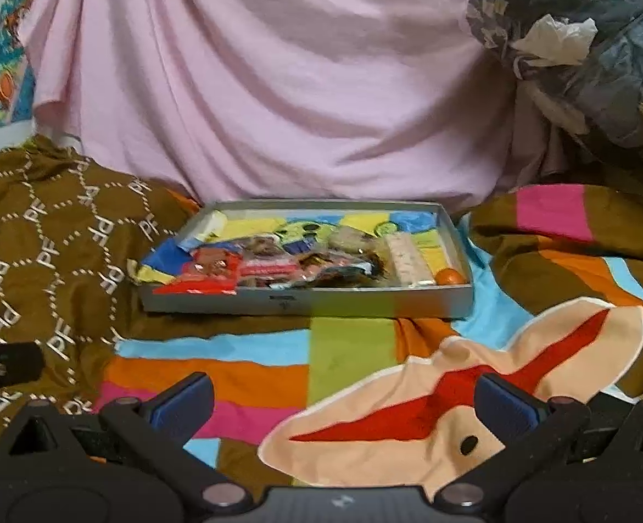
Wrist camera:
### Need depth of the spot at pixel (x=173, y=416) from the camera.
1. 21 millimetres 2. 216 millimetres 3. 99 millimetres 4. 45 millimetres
3. 99 millimetres

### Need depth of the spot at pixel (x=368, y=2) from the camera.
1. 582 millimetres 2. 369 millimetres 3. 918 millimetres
1. 582 millimetres

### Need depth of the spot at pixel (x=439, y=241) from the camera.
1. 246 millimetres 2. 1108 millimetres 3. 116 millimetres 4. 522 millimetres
4. 522 millimetres

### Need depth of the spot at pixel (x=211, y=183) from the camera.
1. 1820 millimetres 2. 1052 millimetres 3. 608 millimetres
3. 608 millimetres

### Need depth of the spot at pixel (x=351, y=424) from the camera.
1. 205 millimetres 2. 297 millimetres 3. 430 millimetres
2. 297 millimetres

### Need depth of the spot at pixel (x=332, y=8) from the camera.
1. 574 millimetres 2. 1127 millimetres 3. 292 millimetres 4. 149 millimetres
1. 574 millimetres

